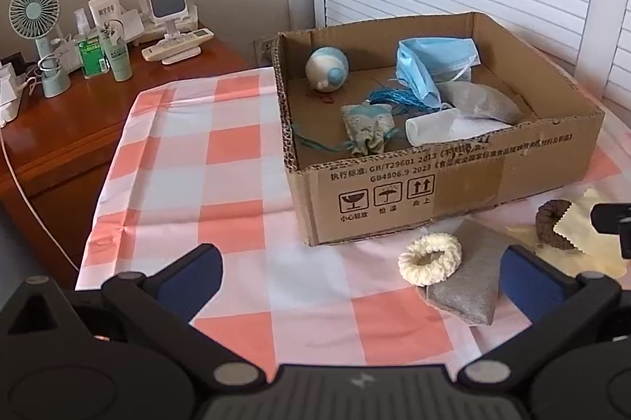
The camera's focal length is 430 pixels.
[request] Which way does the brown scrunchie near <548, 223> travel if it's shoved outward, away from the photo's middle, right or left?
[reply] Right
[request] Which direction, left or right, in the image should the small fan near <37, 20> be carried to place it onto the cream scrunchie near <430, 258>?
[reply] Right
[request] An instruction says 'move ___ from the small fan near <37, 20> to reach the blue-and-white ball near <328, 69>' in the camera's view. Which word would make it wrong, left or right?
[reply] Left
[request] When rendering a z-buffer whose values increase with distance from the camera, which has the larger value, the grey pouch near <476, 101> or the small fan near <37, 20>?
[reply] The small fan
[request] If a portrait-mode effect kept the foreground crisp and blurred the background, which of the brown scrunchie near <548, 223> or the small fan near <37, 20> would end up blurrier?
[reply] The small fan
